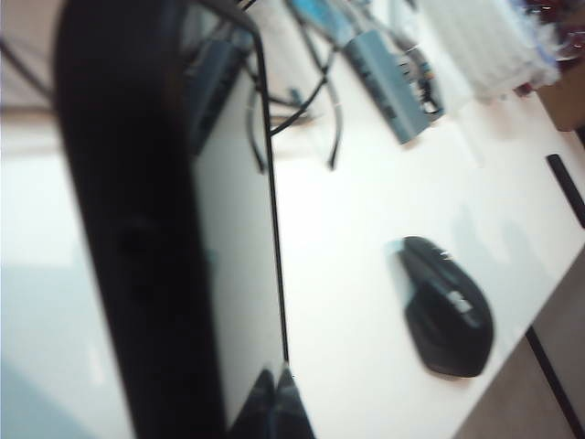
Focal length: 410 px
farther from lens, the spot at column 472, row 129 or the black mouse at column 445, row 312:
The spot at column 472, row 129.
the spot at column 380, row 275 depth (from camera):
33.2 cm.
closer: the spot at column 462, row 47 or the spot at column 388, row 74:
The spot at column 388, row 74.
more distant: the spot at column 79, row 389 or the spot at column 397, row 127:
The spot at column 397, row 127.
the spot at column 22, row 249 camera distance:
17.1 cm.
